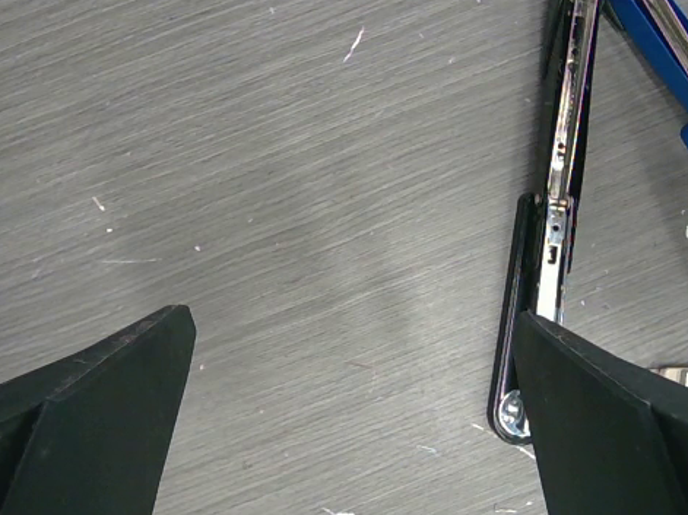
What's the distance from my viewpoint to the surface at 431,8, in meters? Use a full sentence.
The depth of the surface at 431,8 is 0.36 m.
Compute the depth of the surface at 205,210 in camera coordinates. Give it in meters. Use a full sentence.
The surface at 205,210 appears at a camera distance of 0.36 m.
Depth estimate for the surface at 57,29, please. Give it in meters. Use a full sentence.
The surface at 57,29 sits 0.36 m from the camera.
Estimate the real-world distance between the surface at 503,355 and the surface at 431,8. Give it in meters. Use a full sentence.
The surface at 431,8 lies at a distance from the surface at 503,355 of about 0.22 m.
distance from camera to the surface at 478,286, in meters? Use a full sentence.
As far as I can tell, the surface at 478,286 is 0.35 m from the camera.
please estimate depth for the surface at 503,355
Give it in meters. Use a full sentence.
Looking through the camera, the surface at 503,355 is about 0.34 m away.
Depth to the surface at 349,159, please. Give it in meters. Use a full sentence.
The image puts the surface at 349,159 at a depth of 0.36 m.
How distant is the surface at 205,210 from the surface at 408,450, in meters? Use a full sentence.
The surface at 408,450 and the surface at 205,210 are 0.19 m apart.
